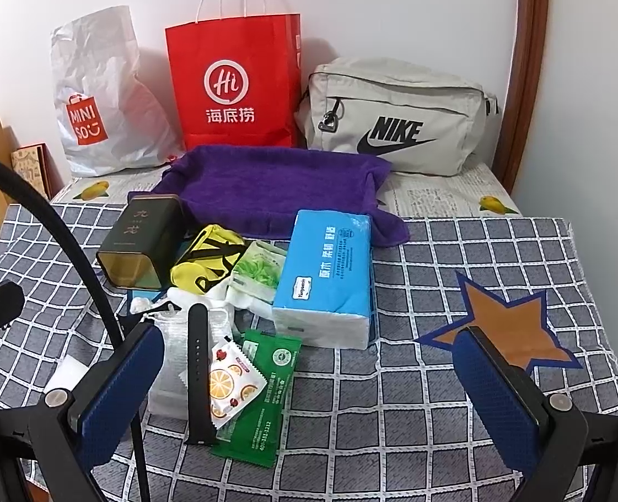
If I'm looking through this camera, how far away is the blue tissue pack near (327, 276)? 32.1 centimetres
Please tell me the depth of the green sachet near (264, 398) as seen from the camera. 27.7 centimetres
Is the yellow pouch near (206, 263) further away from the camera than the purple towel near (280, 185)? no
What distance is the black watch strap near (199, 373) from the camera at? 28.2 centimetres
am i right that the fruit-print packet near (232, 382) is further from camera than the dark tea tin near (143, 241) no
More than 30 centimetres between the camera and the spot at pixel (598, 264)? yes
